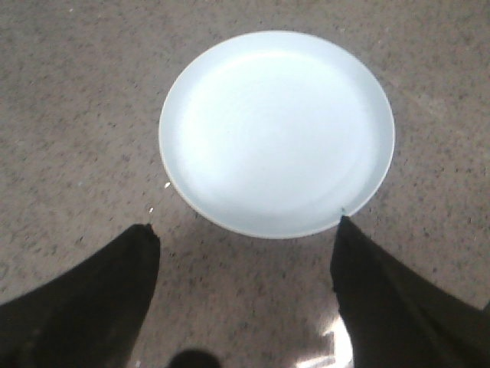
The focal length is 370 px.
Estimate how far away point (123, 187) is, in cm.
30.4
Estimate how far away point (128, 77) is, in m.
0.341
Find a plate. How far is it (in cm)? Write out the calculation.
Pixel: (276, 134)
Edges: (159, 134), (393, 134)
Size in pixels = 393 - 159 = 234 px
True size ≈ 18.1 cm
Depth = focal length * true size / size in pixels = 370 * 18.1 / 234 = 28.6 cm
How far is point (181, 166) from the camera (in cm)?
29.4
